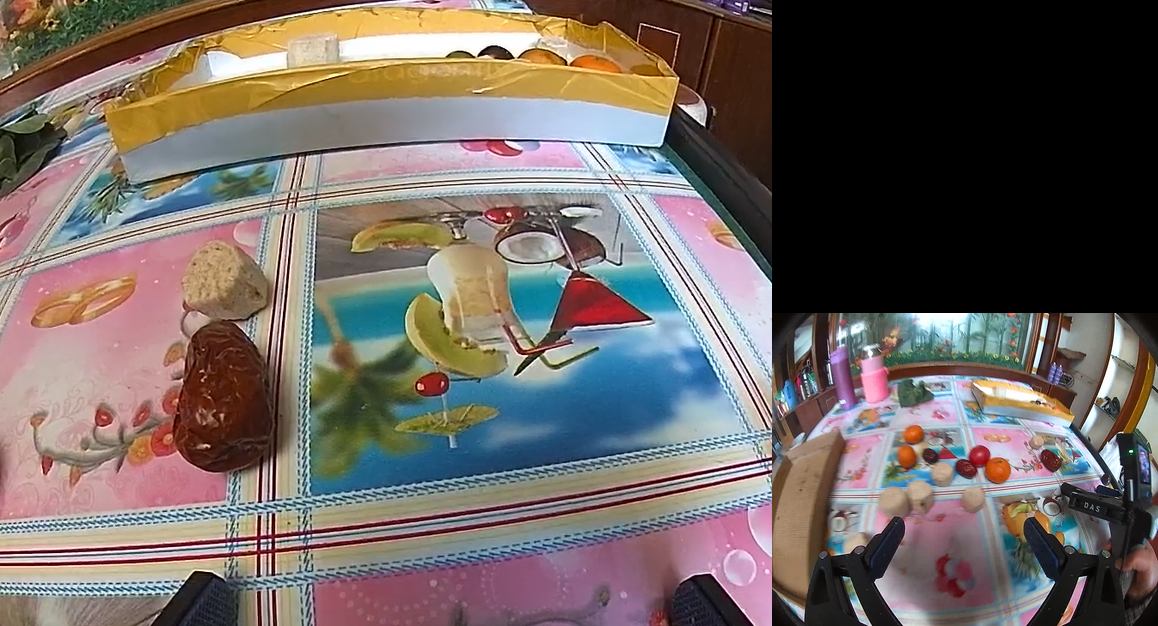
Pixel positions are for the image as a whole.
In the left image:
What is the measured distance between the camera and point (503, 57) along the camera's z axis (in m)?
0.313

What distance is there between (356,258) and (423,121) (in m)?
0.096

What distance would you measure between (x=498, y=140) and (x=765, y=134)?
1.349 metres

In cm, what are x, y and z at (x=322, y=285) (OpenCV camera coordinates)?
(-2.2, -1.0, 18.2)

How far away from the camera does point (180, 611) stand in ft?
0.276

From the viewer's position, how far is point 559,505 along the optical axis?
0.379 ft

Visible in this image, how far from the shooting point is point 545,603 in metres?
0.098

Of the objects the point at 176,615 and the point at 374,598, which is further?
the point at 374,598

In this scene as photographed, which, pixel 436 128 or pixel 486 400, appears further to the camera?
pixel 436 128

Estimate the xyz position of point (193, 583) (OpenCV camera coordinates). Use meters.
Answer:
(-0.043, 0.054, 0.096)

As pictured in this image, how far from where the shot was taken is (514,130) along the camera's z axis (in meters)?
0.250

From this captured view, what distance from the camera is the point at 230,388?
0.124m

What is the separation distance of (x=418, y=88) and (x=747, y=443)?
0.199 m

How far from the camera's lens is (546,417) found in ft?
0.441

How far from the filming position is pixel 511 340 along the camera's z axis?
0.156 metres

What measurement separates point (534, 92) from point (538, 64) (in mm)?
15

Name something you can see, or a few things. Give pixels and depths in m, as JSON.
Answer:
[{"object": "big wrinkled date", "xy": [222, 396], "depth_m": 0.122}, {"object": "table", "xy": [746, 315], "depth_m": 0.158}, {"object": "long yellow-lined box", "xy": [393, 109], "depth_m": 0.239}]

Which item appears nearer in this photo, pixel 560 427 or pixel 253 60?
pixel 560 427
